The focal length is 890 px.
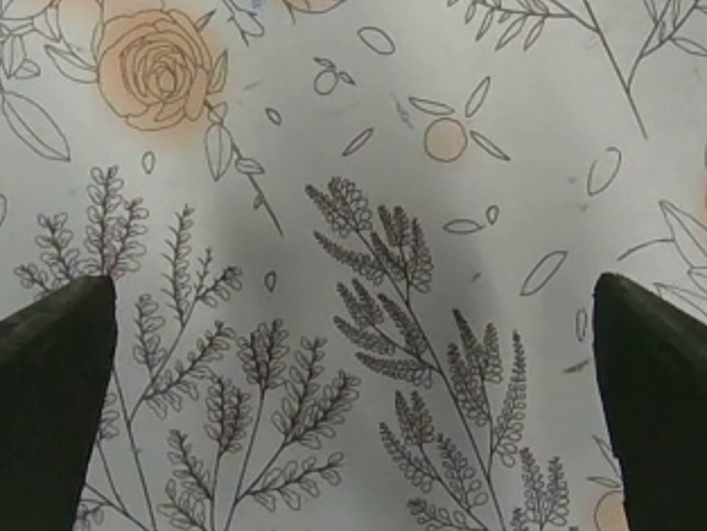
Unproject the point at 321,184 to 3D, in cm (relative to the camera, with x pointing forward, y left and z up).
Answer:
(19.2, 0.7, 1.8)

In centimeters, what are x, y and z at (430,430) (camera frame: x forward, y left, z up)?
(19.8, -1.7, -3.6)

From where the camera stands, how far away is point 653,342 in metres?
0.119

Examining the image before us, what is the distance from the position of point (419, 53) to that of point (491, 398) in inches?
2.99

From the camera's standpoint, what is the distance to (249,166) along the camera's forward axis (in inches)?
7.60

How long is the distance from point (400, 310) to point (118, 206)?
67 millimetres

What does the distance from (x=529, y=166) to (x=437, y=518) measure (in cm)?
8.0

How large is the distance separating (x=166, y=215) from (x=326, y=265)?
3.7 cm

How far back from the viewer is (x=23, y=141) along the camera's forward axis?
19.8 centimetres

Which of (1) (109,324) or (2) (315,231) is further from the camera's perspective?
(2) (315,231)

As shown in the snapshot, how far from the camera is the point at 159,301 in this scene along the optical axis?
200 mm

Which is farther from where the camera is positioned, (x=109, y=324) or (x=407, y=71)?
(x=407, y=71)

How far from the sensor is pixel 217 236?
19.6cm

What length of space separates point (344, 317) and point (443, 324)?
0.071ft

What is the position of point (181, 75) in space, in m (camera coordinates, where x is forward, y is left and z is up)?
(0.191, 0.037, 0.042)

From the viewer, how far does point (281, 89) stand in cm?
18.9

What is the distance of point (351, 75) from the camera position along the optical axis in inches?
7.38

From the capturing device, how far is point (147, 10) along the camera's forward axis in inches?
7.48

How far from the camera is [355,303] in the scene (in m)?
0.195

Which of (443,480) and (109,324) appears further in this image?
(443,480)

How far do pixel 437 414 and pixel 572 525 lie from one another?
38mm
